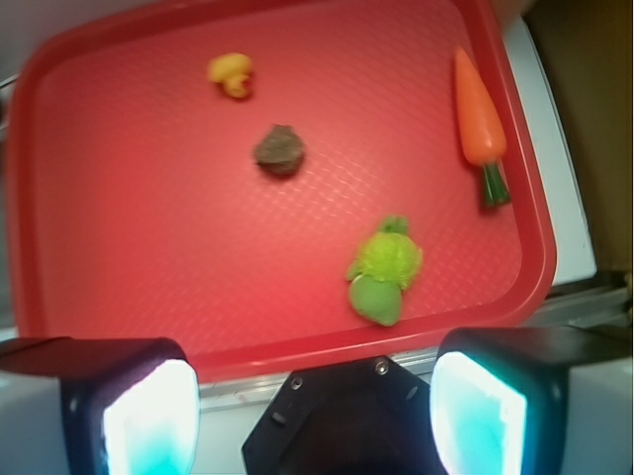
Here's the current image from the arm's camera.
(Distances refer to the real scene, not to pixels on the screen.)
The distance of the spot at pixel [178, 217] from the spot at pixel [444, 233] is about 20 centimeters.
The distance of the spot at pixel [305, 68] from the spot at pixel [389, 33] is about 7 centimeters.
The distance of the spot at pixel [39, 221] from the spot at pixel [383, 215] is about 27 centimeters.
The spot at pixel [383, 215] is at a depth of 24 centimeters.
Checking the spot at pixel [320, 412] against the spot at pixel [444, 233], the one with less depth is the spot at pixel [320, 412].
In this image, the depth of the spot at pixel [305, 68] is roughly 25 centimeters.
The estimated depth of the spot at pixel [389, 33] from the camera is 25 centimeters.
